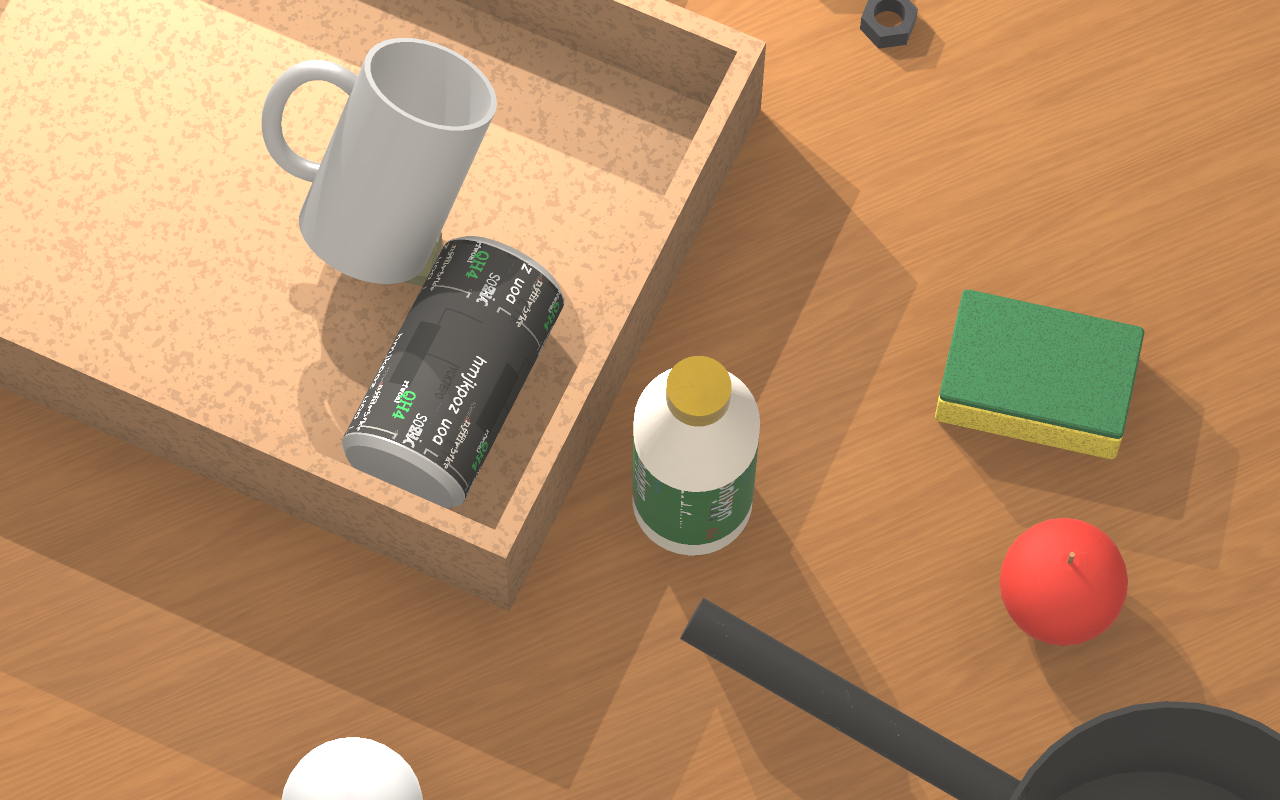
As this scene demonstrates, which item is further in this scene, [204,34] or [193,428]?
[204,34]

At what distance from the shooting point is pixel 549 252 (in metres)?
2.059

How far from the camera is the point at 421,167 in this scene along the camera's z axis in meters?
1.957

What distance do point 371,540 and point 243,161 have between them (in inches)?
8.72

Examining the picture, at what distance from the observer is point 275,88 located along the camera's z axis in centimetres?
198.0

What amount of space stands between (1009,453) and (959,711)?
137mm

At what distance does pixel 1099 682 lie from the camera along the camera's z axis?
1.978m

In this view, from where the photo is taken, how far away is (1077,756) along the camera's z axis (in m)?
1.904

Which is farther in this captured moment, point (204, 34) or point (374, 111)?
point (204, 34)

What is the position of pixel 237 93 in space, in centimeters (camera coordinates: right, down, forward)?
(-20.6, -15.7, 209.1)

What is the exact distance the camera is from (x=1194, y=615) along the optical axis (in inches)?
78.41

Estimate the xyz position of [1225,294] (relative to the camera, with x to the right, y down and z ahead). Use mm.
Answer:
(295, -53, 2056)

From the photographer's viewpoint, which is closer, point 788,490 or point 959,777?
point 959,777

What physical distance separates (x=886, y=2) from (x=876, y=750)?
43.9cm

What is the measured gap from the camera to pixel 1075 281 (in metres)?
2.058

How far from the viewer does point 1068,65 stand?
2.105m

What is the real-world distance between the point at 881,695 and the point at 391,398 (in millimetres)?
277
